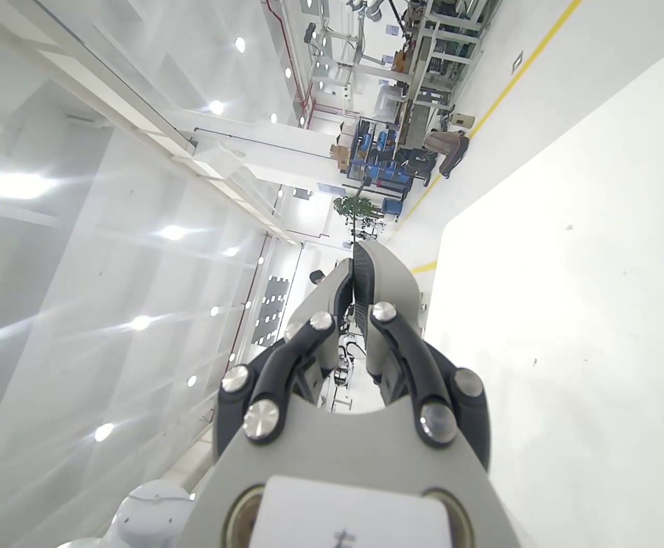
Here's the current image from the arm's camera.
What's nearer the camera in this picture, the spot at pixel (545, 486) or the spot at pixel (294, 364)? The spot at pixel (294, 364)
Find the real distance, not the image one, between the spot at pixel (458, 67) and the spot at pixel (467, 366). Spell it out. Four hundred twenty-six centimetres
For the spot at pixel (537, 447) and the spot at pixel (419, 72), which is farther from the camera? The spot at pixel (419, 72)
the depth at the spot at pixel (458, 67)? Spell it out. Three hundred thirty-one centimetres
